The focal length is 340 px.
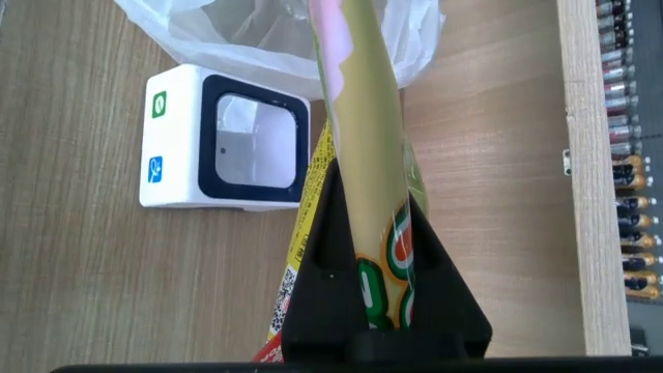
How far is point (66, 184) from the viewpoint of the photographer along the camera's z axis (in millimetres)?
212

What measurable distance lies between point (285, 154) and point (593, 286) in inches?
9.83

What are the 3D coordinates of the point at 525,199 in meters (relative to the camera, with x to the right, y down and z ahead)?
(0.246, 0.019, 0.422)

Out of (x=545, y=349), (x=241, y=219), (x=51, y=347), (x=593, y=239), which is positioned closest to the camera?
(x=51, y=347)

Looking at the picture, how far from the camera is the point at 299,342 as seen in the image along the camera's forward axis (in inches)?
2.55

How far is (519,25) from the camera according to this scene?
455mm

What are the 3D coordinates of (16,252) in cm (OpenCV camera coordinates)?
(-18.1, 3.9, 19.2)

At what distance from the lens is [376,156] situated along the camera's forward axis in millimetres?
61

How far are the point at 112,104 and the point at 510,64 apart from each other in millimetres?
465

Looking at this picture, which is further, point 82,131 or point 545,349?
point 545,349

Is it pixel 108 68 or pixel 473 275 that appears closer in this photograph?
pixel 108 68

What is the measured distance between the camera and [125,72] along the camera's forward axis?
0.799 feet

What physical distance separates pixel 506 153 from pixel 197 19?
15.49 inches

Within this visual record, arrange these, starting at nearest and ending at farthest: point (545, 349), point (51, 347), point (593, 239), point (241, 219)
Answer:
point (51, 347) < point (593, 239) < point (241, 219) < point (545, 349)

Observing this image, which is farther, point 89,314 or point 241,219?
point 241,219

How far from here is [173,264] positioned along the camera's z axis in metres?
0.26

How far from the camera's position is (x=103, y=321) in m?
0.22

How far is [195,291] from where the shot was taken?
0.27 metres

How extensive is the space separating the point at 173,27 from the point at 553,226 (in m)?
0.44

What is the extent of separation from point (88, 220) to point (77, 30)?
0.13 meters

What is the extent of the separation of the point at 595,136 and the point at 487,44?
0.27m

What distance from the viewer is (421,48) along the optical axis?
0.32m

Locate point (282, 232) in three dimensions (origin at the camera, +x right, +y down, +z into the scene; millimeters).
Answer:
(-49, 49, 344)
